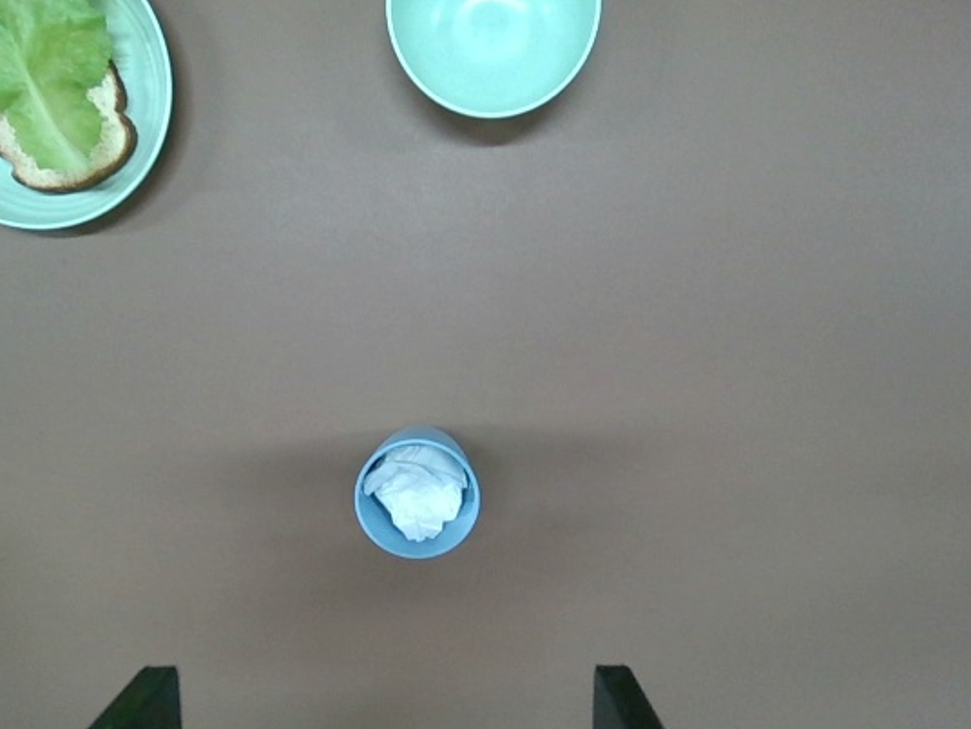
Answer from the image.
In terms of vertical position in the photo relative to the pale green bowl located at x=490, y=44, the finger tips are further down.
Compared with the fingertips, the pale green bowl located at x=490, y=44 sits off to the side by 0.049 m right.
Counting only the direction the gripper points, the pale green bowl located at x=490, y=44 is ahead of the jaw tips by 0.340 m.
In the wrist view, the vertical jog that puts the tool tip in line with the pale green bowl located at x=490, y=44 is 0.288 m up.
